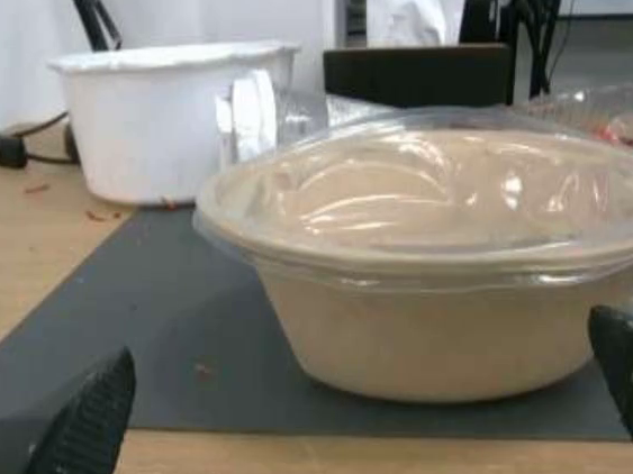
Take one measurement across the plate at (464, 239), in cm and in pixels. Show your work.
True size ≈ 13.1 cm
Edge pixels: (457, 111), (473, 399)
Size in pixels = √((473 − 457)² + (399 − 111)²) = 288 px
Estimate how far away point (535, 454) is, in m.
0.205
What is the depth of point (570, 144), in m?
0.270
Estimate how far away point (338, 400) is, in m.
0.237
